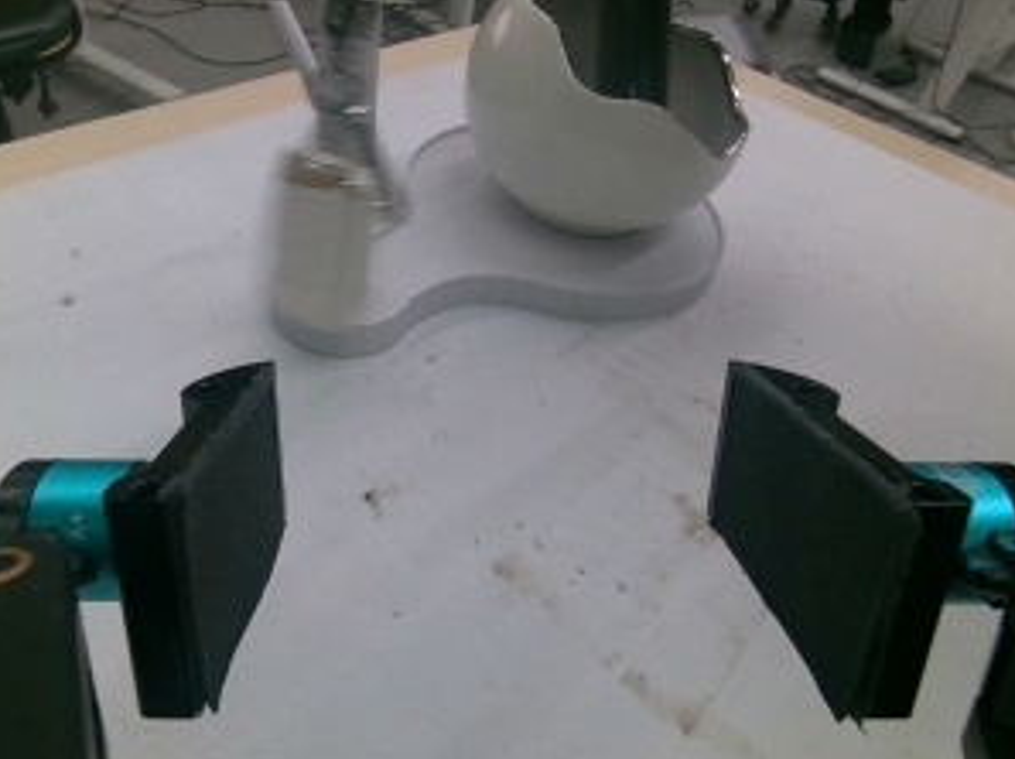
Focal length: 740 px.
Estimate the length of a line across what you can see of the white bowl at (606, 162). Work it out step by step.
Real size ≈ 13.0 cm
Edges: (466, 98), (738, 149)
Apparent size = √((738 - 466)² + (149 - 98)²) = 277 px
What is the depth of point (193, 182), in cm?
37.8
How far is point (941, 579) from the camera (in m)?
0.072
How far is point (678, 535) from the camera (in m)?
0.263
